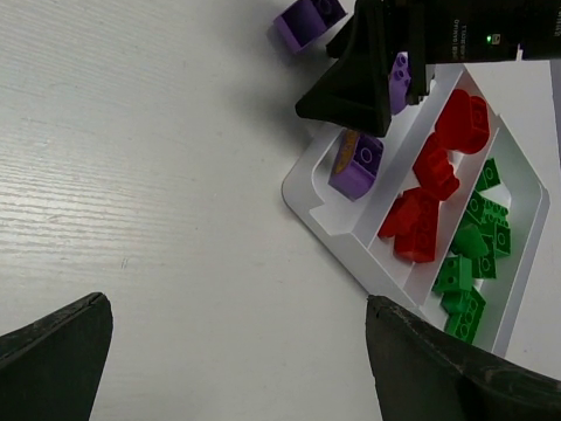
To pick up the red lego at pixel (434,172), how wide is it across, in centimetres? Roughly is fine. Digits only.
3
Looking at this picture, how long is the red lego at pixel (434,172), in centimetres? Roughly is fine. Digits only.
6
Depth of the red lego at pixel (434,172) from the viewer, in centimetres? Roughly is fine. Digits only.
45
So how far away from us is the purple lego at pixel (317,12) in this picture, in centimetres? Roughly is fine. Digits only.
35
